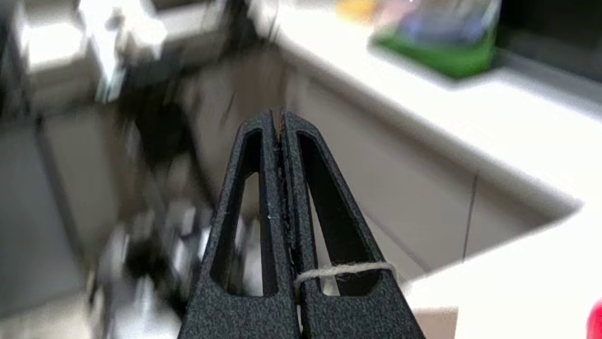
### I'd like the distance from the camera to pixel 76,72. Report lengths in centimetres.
Around 132.6 cm.

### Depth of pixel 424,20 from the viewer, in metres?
1.239 m or so.

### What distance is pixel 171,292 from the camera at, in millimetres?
Roughly 1480 mm from the viewpoint.

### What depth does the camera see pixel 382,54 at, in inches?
Pixel 382,54 sits about 48.6 in away.

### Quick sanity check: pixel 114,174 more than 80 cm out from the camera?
Yes

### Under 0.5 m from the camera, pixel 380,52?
No

